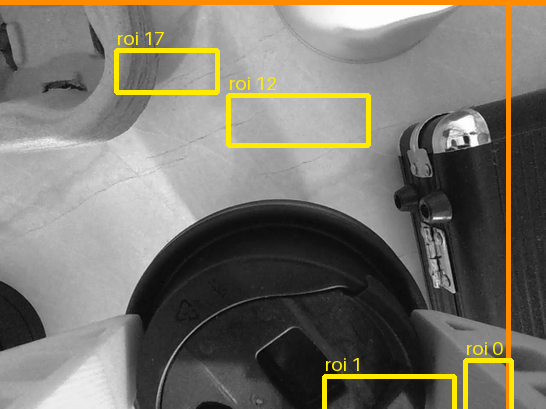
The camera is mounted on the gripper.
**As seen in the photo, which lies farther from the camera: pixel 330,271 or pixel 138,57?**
The farther one is pixel 138,57.

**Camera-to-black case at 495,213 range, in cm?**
I'd say 13.0 cm.

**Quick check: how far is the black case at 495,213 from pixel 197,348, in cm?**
Roughly 12.1 cm in a straight line.

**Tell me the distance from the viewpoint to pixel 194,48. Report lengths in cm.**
About 18.8 cm.

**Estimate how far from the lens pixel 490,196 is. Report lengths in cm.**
12.9 cm from the camera.

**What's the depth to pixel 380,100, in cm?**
Estimated at 19.0 cm.

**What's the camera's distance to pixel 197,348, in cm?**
About 7.7 cm from the camera.

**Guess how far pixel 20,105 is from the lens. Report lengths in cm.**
13.0 cm from the camera.

